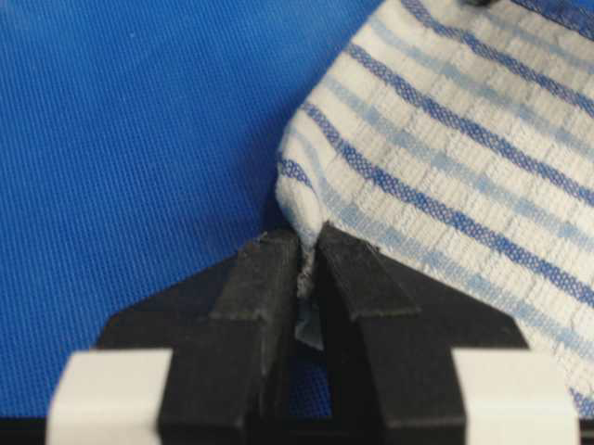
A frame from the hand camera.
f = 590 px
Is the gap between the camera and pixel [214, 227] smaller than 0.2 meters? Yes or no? Yes.
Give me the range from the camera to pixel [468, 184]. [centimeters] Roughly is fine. 17 centimeters.
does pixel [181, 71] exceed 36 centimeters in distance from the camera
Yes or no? No.
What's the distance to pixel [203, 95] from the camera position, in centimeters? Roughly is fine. 18 centimeters.
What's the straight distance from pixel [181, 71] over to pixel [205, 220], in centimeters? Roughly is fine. 5 centimeters.
